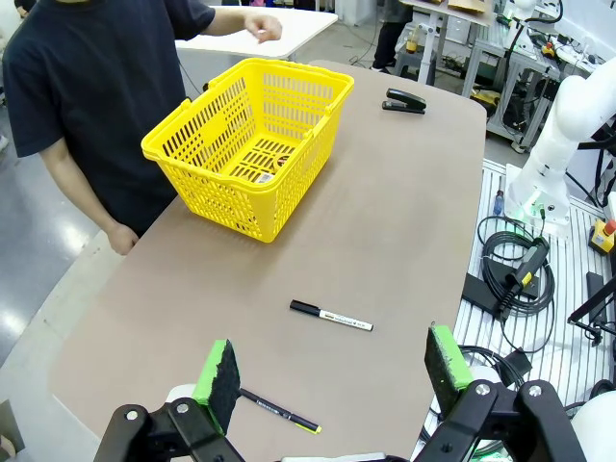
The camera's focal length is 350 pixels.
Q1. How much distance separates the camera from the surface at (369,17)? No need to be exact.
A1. Along the camera's viewing axis, the surface at (369,17) is 141 in out.

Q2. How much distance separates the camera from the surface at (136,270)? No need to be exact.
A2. Along the camera's viewing axis, the surface at (136,270) is 24 in out.

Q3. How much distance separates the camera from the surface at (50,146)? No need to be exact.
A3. Along the camera's viewing axis, the surface at (50,146) is 22 in out.

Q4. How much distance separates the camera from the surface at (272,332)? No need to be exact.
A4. Along the camera's viewing axis, the surface at (272,332) is 21 in out.

